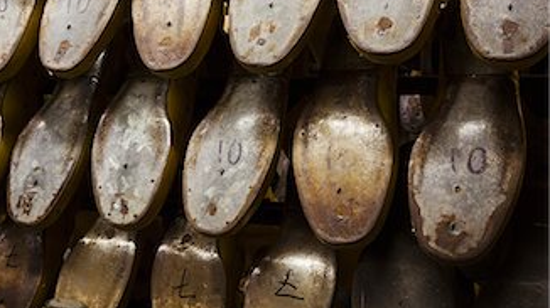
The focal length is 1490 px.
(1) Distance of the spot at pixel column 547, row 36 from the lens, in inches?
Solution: ~46.0 in
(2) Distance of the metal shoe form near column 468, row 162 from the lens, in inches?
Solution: ~47.1 in
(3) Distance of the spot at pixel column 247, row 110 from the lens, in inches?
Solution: ~51.7 in
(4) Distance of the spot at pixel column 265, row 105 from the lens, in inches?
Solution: ~51.5 in
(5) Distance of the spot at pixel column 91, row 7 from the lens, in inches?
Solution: ~54.8 in
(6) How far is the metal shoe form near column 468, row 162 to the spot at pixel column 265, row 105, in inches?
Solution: ~7.7 in
